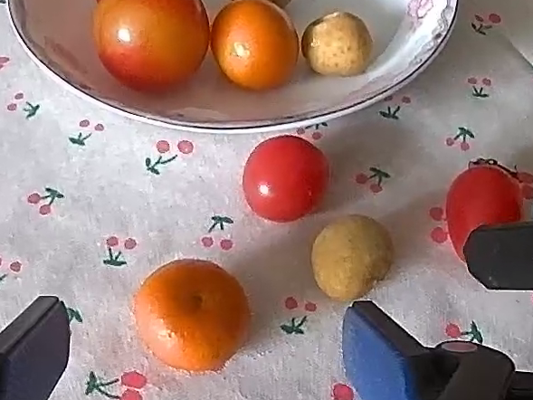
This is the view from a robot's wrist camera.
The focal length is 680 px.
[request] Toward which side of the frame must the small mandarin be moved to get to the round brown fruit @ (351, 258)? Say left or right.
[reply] right
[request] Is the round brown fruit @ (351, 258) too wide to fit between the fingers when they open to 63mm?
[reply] no
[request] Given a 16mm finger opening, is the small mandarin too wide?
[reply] yes
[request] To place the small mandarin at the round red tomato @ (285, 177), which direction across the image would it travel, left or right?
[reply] right
